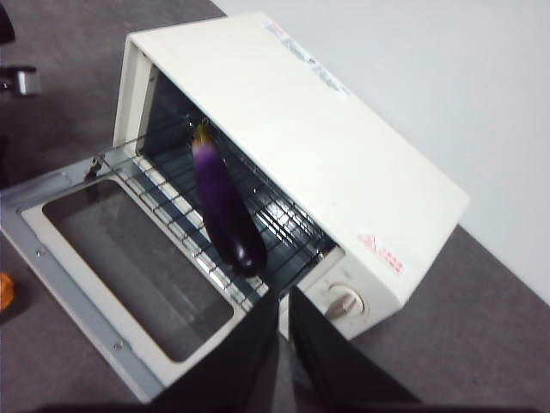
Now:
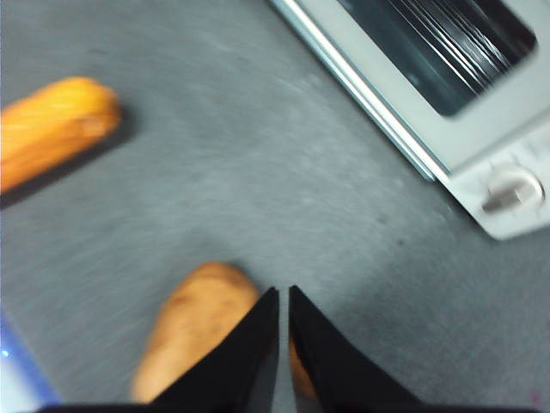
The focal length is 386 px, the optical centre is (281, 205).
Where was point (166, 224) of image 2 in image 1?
[52, 382]
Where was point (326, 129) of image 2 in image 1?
[191, 287]
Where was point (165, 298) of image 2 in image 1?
out of view
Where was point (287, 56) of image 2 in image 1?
[161, 233]
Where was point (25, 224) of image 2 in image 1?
out of view
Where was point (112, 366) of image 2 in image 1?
out of view
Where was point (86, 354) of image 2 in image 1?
out of view
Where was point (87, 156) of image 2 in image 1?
out of view
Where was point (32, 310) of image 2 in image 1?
out of view
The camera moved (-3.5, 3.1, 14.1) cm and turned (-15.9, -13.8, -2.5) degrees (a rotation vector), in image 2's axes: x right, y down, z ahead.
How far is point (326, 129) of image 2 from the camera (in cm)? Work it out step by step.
Same point in image 1: (191, 287)
Lens distortion: small
Without the rotation = (191, 287) rotated by (15.9, 13.8, 2.5) degrees = (286, 176)
Parallax in y = 176 − 129 = 47 px
Pixels from centre = 176 − 205 = -29 px
Depth = (focal length × move down − pixels from centre × move ahead) / parallax = (386 × 3.1 − (-29) × 14.1) / 47 = (1196.6 − (-408.9)) / 47 = 1605.5 / 47 = 34.2 cm
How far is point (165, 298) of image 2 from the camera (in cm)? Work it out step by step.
Same point in image 1: out of view, so can't triangulate
Depth by eye ≈ 27.2 cm
